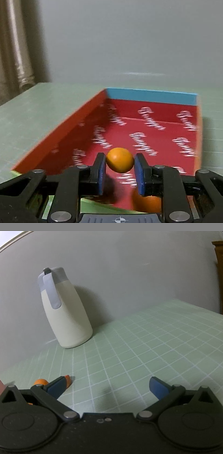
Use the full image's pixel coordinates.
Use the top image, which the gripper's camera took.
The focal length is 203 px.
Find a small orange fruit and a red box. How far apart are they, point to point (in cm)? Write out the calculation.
Small orange fruit: pixel (120, 160), depth ≈ 13.2 cm
Red box: pixel (147, 128), depth ≈ 33.5 cm
Difference across the image ≈ 4.6 cm
Depth difference = 33.5 - 13.2 = 20.3 cm
Distance = sqrt(difference across the image^2 + depth difference^2) = sqrt(4.6^2 + 20.3^2) = 20.8 cm
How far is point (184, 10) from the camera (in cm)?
46.3
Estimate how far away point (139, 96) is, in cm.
34.8
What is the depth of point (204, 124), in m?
0.336
